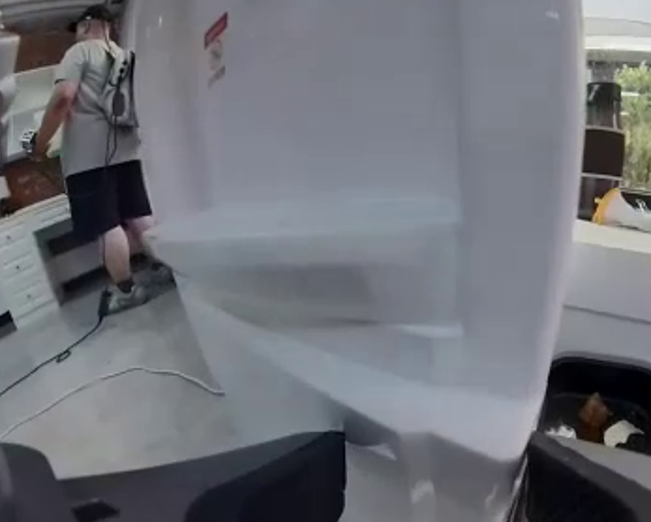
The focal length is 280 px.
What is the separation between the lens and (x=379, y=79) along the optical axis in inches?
3.56

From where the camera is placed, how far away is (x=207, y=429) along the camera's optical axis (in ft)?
2.01

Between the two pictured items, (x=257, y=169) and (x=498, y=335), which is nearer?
(x=498, y=335)

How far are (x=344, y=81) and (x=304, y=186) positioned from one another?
44mm

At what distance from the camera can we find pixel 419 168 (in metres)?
0.09

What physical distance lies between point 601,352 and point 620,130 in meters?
0.37

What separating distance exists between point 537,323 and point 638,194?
1.979 ft

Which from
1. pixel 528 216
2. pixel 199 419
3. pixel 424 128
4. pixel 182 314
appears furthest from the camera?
pixel 182 314

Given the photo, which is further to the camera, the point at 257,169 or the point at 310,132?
the point at 257,169

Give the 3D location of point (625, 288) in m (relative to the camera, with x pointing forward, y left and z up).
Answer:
(0.216, -0.354, -0.021)

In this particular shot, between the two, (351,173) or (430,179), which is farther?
(351,173)

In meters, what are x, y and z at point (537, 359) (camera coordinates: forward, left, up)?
(0.060, -0.057, -0.027)

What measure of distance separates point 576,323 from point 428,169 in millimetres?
377

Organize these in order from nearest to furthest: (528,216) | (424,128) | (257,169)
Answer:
(528,216), (424,128), (257,169)

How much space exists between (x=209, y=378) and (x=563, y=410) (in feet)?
2.84

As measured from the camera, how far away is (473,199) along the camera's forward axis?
2.58 inches

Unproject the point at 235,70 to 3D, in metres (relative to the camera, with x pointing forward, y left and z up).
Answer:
(0.168, 0.061, 0.114)

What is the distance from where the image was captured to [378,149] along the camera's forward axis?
0.320ft

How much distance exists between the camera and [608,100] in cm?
28.4

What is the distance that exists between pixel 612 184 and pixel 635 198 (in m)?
0.10

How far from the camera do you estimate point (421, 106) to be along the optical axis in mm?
80

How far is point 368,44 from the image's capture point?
0.298 ft

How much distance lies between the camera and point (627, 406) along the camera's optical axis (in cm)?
20.9
